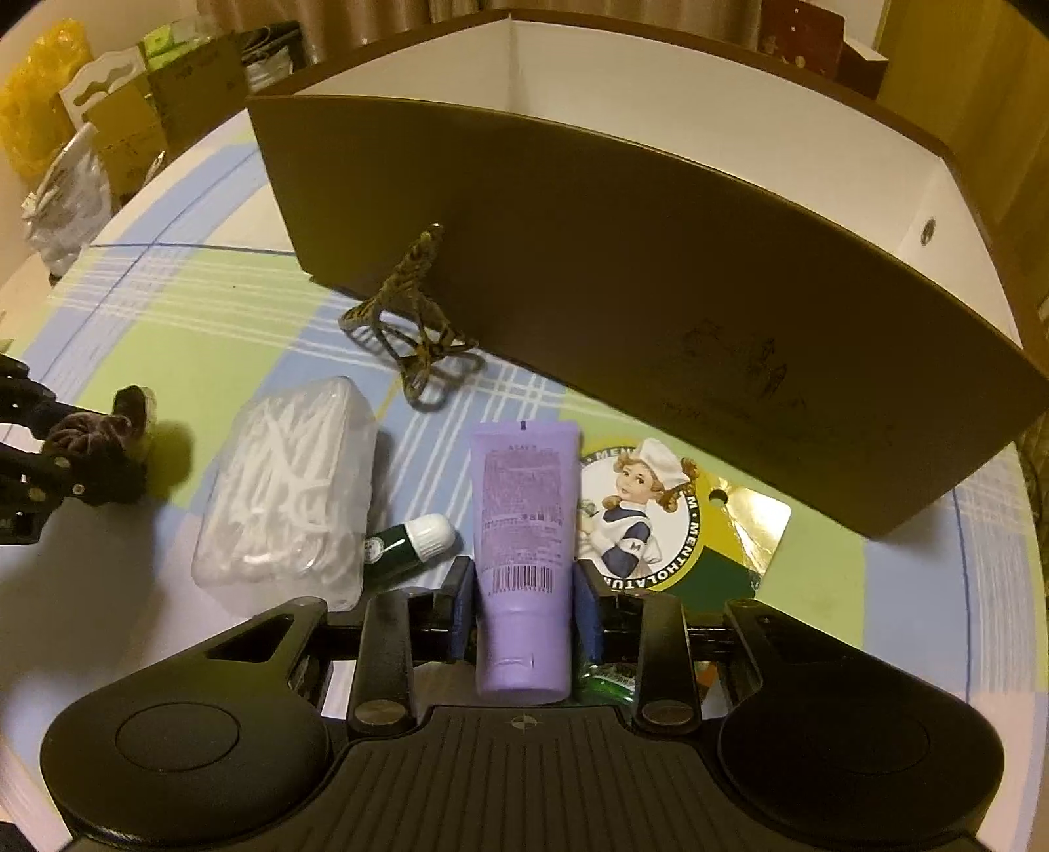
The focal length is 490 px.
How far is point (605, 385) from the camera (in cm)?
19.9
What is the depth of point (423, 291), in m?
0.210
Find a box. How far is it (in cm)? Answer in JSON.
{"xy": [697, 232], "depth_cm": 12.1}
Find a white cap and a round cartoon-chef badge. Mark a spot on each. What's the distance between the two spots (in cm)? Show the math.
White cap: pixel (431, 533), depth ≈ 16.4 cm
Round cartoon-chef badge: pixel (639, 507), depth ≈ 18.3 cm
Gap across the image ≈ 7.6 cm
Depth gap = 18.3 - 16.4 = 1.9 cm
Straight-line distance = sqrt(gap across the image^2 + depth gap^2) = sqrt(7.6^2 + 1.9^2) = 7.8 cm
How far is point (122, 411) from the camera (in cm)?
15.9
